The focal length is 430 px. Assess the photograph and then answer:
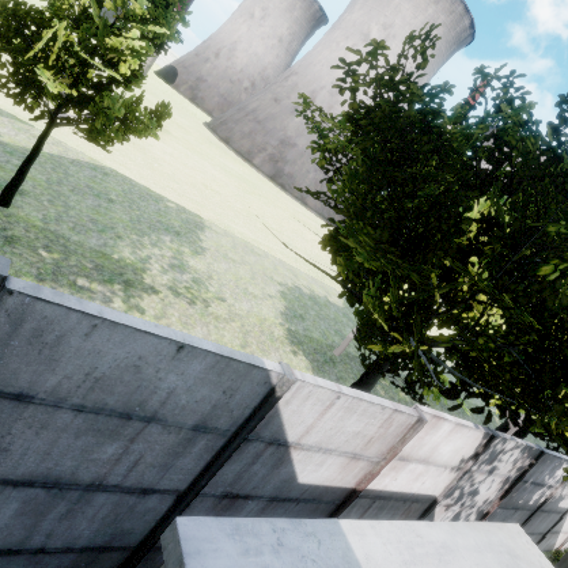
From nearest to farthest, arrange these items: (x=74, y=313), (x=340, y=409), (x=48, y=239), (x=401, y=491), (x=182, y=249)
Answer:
(x=74, y=313), (x=340, y=409), (x=401, y=491), (x=48, y=239), (x=182, y=249)

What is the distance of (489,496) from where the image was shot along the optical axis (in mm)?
10391

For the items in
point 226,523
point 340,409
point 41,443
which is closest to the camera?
point 226,523

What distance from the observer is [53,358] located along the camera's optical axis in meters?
3.69

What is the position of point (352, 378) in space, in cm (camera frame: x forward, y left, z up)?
(1802, -285, -371)

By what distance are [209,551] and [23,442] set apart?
217 centimetres

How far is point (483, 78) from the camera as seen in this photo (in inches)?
349

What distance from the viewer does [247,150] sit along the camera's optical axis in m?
69.9

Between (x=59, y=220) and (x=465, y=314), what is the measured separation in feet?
37.6

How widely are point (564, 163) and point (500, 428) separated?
17398 millimetres

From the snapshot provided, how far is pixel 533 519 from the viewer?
13.1 m

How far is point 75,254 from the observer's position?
12.2 m

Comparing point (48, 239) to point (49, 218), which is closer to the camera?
point (48, 239)

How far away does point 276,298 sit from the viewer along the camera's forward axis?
66.7 ft

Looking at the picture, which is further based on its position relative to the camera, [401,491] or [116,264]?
[116,264]

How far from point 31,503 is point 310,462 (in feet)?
10.4

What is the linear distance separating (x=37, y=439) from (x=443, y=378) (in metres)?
8.52

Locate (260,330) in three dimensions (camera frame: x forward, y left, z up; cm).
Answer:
(1596, 79, -157)

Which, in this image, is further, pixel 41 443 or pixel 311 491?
pixel 311 491

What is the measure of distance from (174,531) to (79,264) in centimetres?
1039

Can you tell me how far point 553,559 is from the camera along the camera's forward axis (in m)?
14.8

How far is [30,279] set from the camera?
10.1 meters

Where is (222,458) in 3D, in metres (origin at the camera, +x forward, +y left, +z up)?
(5.24, 0.67, -1.92)
